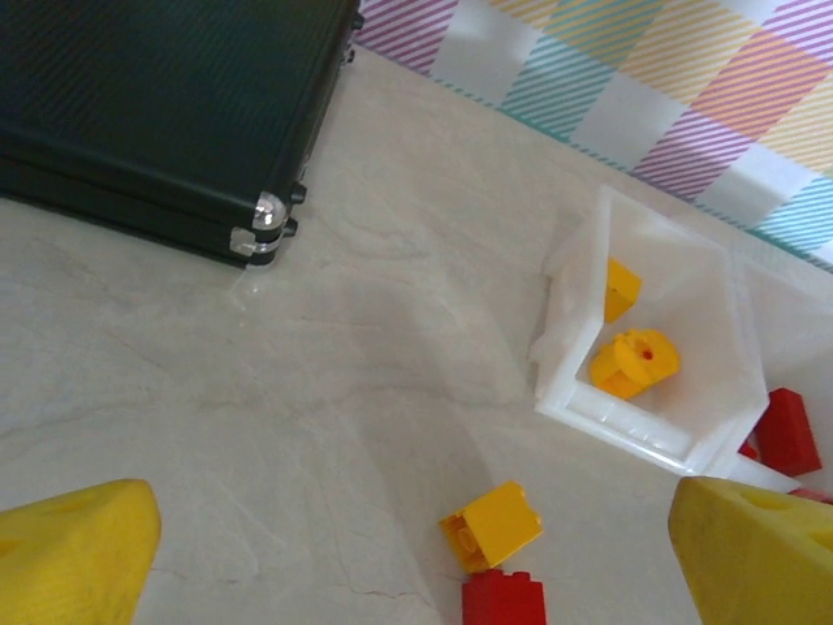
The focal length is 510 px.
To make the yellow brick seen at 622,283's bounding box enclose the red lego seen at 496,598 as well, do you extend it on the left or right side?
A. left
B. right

A

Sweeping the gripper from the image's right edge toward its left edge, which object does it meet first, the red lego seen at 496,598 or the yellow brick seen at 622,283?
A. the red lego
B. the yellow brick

B

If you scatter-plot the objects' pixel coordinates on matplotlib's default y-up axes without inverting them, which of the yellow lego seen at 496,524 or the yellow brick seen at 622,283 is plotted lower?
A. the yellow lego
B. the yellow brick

B

